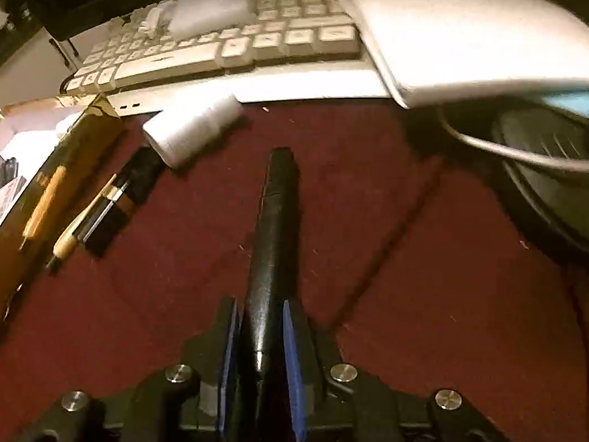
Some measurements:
the small white bottle span: 2.2 inches
depth to the small white bottle: 7.6 inches
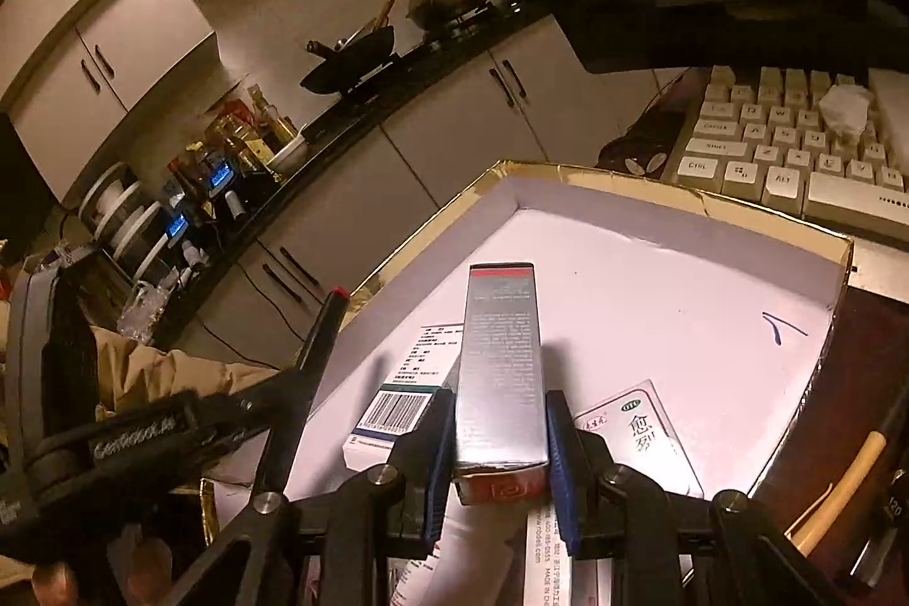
depth to the white bottle: 4.1 inches
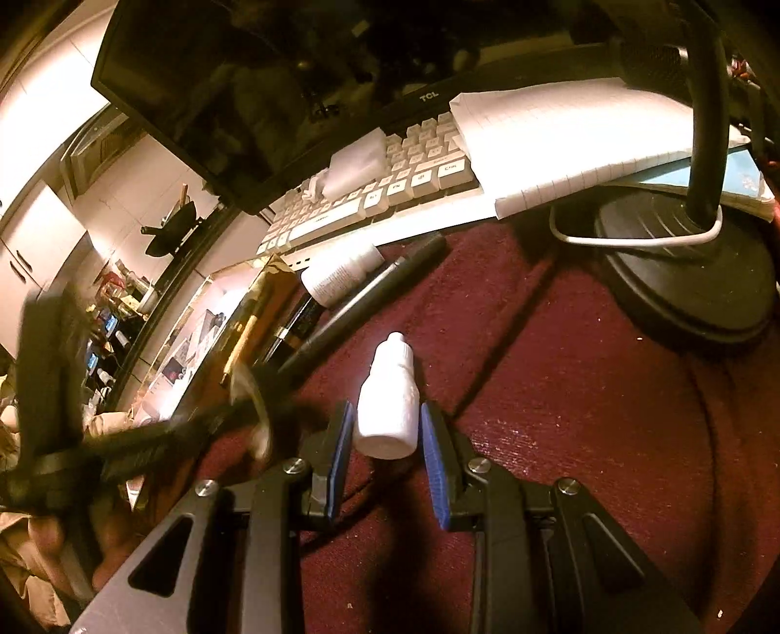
depth to the small white dropper bottle: 4.4 inches
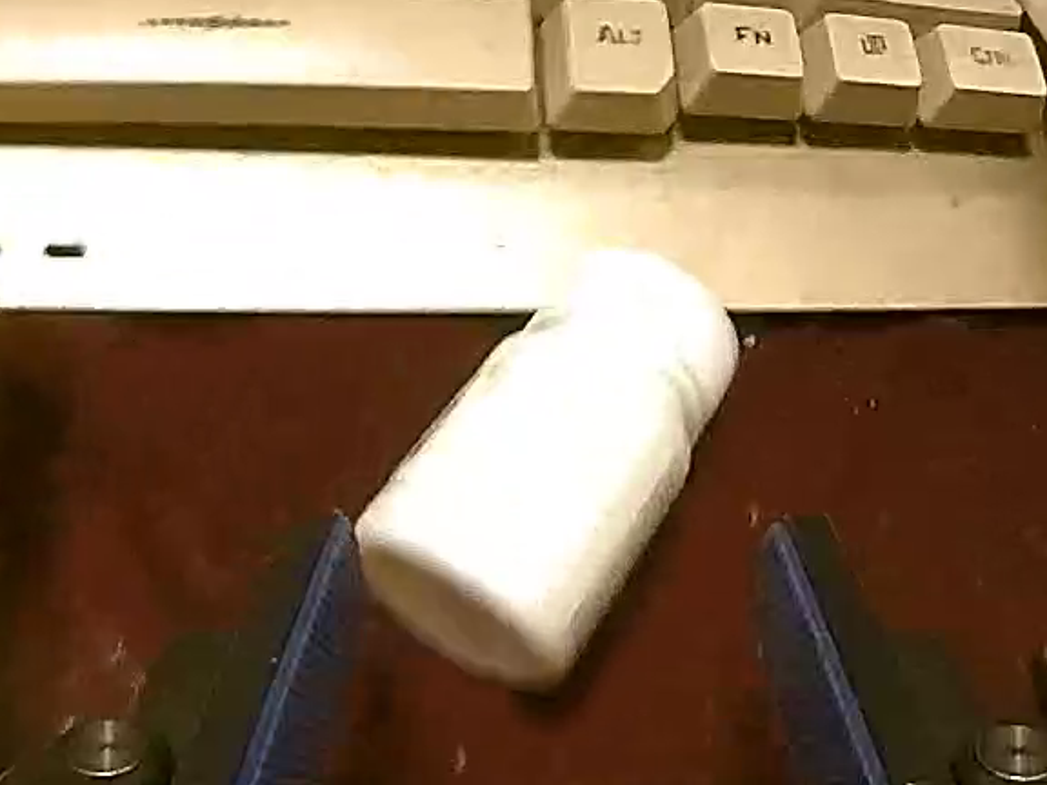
depth to the dark red cloth: 6.8 inches
